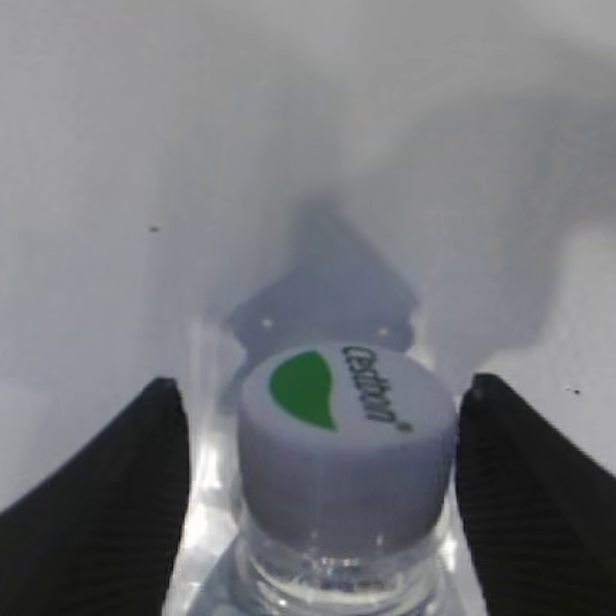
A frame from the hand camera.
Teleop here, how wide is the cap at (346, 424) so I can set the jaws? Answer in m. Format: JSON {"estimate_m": 0.030}
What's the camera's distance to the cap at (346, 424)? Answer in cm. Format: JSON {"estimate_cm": 9.2}
